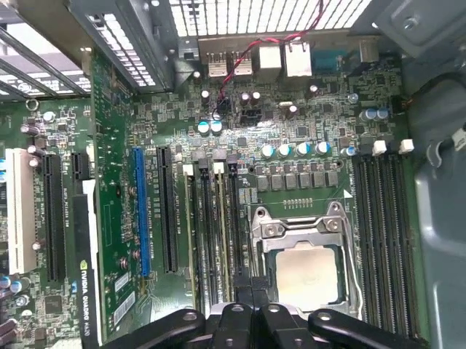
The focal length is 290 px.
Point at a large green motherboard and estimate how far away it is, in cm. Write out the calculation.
Location: (199, 206)
Opposite edges: (34, 201), (412, 191)
Apparent size = √((412 - 34)² + (201 - 191)²) = 378 px
Actual size ≈ 28.2 cm
Depth = focal length · actual size / apparent size = 290 · 28.2 / 378 = 21.6 cm
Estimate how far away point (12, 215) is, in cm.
19.4
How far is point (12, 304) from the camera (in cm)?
20.4
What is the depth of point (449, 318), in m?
0.197
